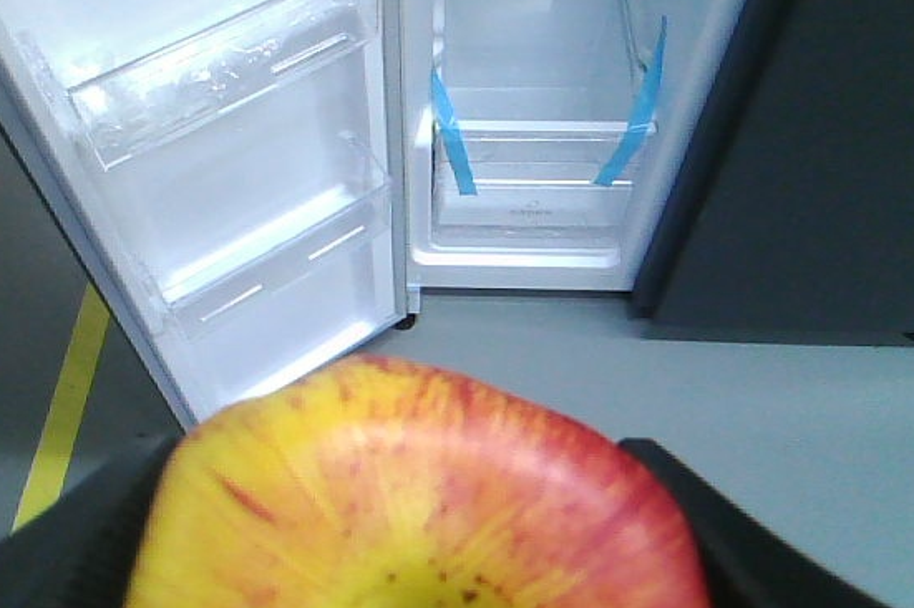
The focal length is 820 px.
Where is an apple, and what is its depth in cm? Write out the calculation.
Location: (385, 537)
Edge pixels: (145, 535), (690, 535)
Apparent size = 690 - 145 = 545 px
Physical size ~ 5.8 cm
Distance = focal length * physical size / apparent size = 820 * 5.8 / 545 = 8.7 cm
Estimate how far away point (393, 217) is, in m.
1.054
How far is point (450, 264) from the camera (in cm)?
131.6
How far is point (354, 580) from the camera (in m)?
0.082
